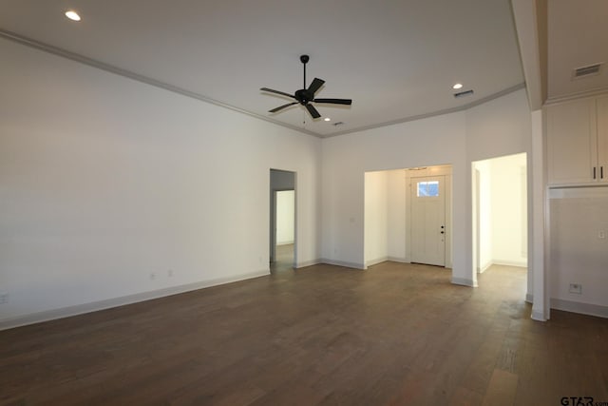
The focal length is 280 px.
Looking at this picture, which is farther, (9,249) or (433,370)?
(9,249)

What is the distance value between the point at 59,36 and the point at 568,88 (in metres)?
6.54

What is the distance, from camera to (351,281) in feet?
19.2

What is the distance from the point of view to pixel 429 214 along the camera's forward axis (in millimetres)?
7473

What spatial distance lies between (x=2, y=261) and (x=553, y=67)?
685cm

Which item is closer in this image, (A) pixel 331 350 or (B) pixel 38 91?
(A) pixel 331 350

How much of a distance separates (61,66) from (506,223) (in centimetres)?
952

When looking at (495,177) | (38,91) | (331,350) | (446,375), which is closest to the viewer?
(446,375)

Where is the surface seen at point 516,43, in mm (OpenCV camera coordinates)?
(2560, -1925, 3404)

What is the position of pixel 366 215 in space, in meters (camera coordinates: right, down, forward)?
(1.59, 0.32, 7.22)

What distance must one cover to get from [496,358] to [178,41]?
5058mm

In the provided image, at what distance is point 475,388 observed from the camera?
2379 mm

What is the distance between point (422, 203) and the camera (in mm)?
7617

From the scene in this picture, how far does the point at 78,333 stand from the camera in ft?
11.1

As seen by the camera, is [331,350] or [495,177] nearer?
[331,350]

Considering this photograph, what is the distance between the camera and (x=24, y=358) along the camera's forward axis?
9.20 ft

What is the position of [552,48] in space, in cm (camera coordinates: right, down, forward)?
(248, -153, 281)

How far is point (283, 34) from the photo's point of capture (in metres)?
3.34

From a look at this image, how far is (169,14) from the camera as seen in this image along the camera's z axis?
9.94 ft

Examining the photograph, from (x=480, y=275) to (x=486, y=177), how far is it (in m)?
2.38

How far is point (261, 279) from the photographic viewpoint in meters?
6.04

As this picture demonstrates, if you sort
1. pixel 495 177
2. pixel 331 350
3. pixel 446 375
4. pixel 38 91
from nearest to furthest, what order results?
pixel 446 375 < pixel 331 350 < pixel 38 91 < pixel 495 177

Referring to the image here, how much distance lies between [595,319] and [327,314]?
3621mm
